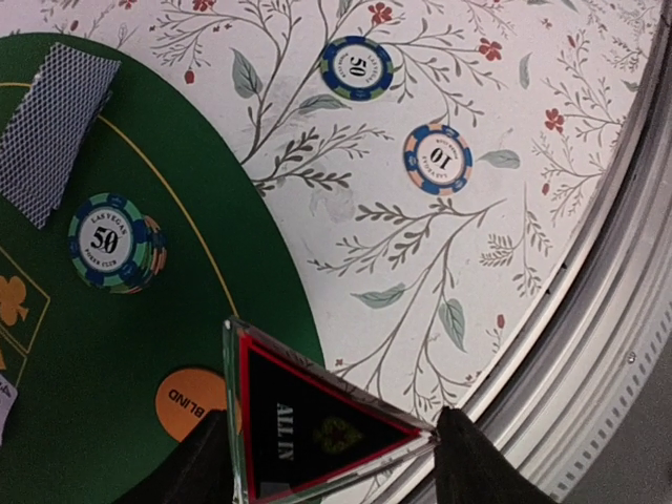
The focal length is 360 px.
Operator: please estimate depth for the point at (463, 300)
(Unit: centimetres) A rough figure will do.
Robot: The camera is 19 cm from the point at (463, 300).
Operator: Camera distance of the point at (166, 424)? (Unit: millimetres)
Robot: The point at (166, 424) sits about 164 mm away.
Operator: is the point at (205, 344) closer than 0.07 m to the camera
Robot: No
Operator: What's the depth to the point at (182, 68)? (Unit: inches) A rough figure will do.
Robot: It's roughly 6 in from the lens.
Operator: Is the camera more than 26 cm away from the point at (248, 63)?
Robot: No
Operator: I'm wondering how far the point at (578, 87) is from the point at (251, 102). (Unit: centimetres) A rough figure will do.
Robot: That's roughly 22 cm.
